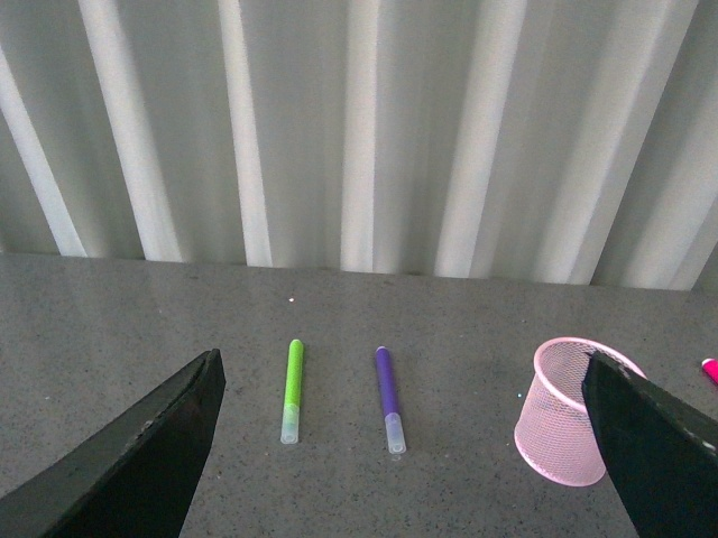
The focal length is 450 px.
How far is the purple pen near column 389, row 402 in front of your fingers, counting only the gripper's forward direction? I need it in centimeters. 24 cm
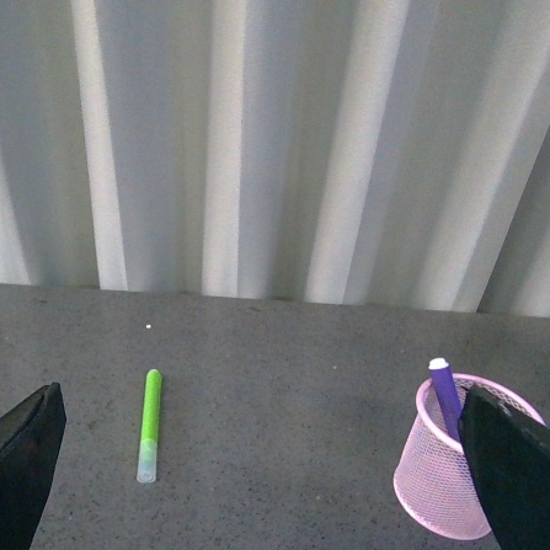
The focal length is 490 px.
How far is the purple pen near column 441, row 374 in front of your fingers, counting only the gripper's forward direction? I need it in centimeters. 22 cm
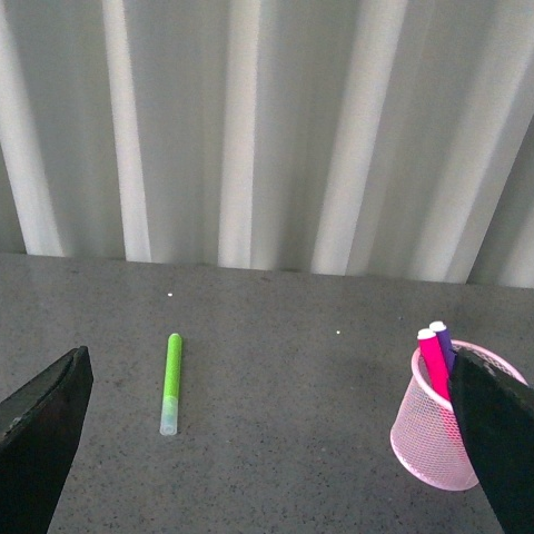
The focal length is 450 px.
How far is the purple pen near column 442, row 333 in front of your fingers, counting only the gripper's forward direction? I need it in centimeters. 22 cm
